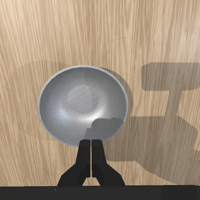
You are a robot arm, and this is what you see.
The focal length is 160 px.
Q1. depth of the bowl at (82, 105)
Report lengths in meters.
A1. 0.282 meters

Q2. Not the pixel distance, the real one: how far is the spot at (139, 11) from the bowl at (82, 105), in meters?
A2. 0.166 meters

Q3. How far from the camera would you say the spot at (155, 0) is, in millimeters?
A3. 238 millimeters

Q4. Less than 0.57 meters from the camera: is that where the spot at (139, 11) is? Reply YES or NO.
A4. YES

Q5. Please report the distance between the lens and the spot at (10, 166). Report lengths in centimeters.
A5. 32.0 centimeters

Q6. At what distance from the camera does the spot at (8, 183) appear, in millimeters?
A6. 335 millimeters

